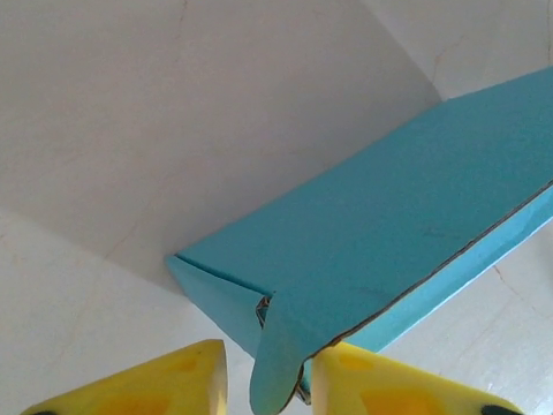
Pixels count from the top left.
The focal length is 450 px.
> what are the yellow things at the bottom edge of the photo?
the gripper's fingers
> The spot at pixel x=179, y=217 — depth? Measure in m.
About 0.226 m.
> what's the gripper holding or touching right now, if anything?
it looks like it has the edge flap of a blue cardboard box between its fingers.
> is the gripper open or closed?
partly open
